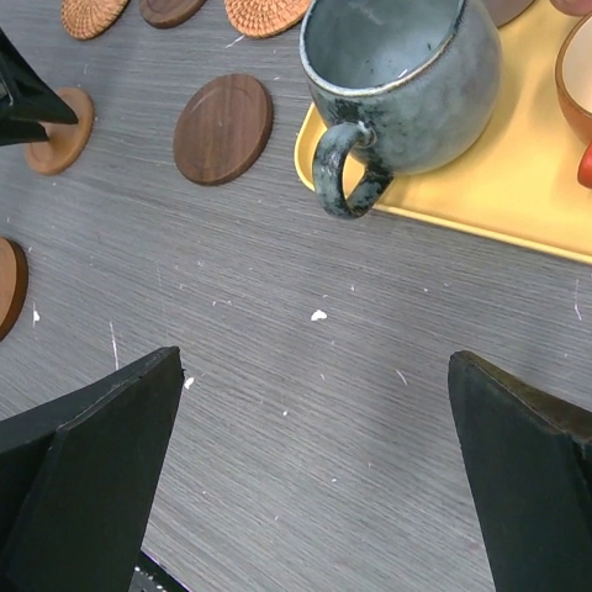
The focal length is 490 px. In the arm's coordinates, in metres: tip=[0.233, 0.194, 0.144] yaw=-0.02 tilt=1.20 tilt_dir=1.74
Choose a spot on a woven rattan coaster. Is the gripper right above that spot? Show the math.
Woven rattan coaster: pixel (275, 21)
Where the gripper would land: (423, 394)
Offset right in the image: about -0.090 m
Offset up in the image: about 0.276 m
Image right, in the arm's axes = (cos(yaw), sin(yaw)) = (cos(-0.02), sin(-0.02)) = (1.000, -0.020)
Image up, in the arm's axes = (-sin(yaw), cos(yaw)) = (0.020, 1.000)
Move = offset right * image right + offset up * image up = -0.090 * (1.000, -0.020) + 0.276 * (0.020, 1.000) = (-0.084, 0.278) m
Target = tip + move = (0.233, 0.194) + (-0.084, 0.278) = (0.149, 0.472) m
Length of the move = sqrt((-0.084)^2 + 0.278^2) = 0.290 m
Lined up (within 0.02 m)? 0.290 >= 0.02, so no
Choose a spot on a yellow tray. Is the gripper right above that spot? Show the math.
Yellow tray: pixel (512, 190)
Where the gripper would land: (423, 394)
Offset right in the image: about 0.057 m
Offset up in the image: about 0.106 m
Image right, in the arm's axes = (cos(yaw), sin(yaw)) = (cos(-0.02), sin(-0.02)) = (1.000, -0.020)
Image up, in the arm's axes = (-sin(yaw), cos(yaw)) = (0.020, 1.000)
Move = offset right * image right + offset up * image up = 0.057 * (1.000, -0.020) + 0.106 * (0.020, 1.000) = (0.059, 0.105) m
Target = tip + move = (0.233, 0.194) + (0.059, 0.105) = (0.292, 0.299) m
Length of the move = sqrt(0.059^2 + 0.105^2) = 0.120 m
Lined up (within 0.02 m)? 0.120 >= 0.02, so no
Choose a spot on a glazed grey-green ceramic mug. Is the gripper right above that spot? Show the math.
Glazed grey-green ceramic mug: pixel (432, 67)
Where the gripper would land: (423, 394)
Offset right in the image: about 0.035 m
Offset up in the image: about 0.127 m
Image right, in the arm's axes = (cos(yaw), sin(yaw)) = (cos(-0.02), sin(-0.02)) = (1.000, -0.020)
Image up, in the arm's axes = (-sin(yaw), cos(yaw)) = (0.020, 1.000)
Move = offset right * image right + offset up * image up = 0.035 * (1.000, -0.020) + 0.127 * (0.020, 1.000) = (0.038, 0.126) m
Target = tip + move = (0.233, 0.194) + (0.038, 0.126) = (0.271, 0.320) m
Length of the move = sqrt(0.038^2 + 0.126^2) = 0.132 m
Lined up (within 0.02 m)? 0.132 >= 0.02, so no
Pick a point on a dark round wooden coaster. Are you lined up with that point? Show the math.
Dark round wooden coaster: pixel (223, 126)
Where the gripper would land: (423, 394)
Offset right in the image: about -0.135 m
Offset up in the image: about 0.202 m
Image right, in the arm's axes = (cos(yaw), sin(yaw)) = (cos(-0.02), sin(-0.02)) = (1.000, -0.020)
Image up, in the arm's axes = (-sin(yaw), cos(yaw)) = (0.020, 1.000)
Move = offset right * image right + offset up * image up = -0.135 * (1.000, -0.020) + 0.202 * (0.020, 1.000) = (-0.131, 0.205) m
Target = tip + move = (0.233, 0.194) + (-0.131, 0.205) = (0.102, 0.399) m
Length of the move = sqrt((-0.131)^2 + 0.205^2) = 0.243 m
Lined up (within 0.02 m)? 0.243 >= 0.02, so no
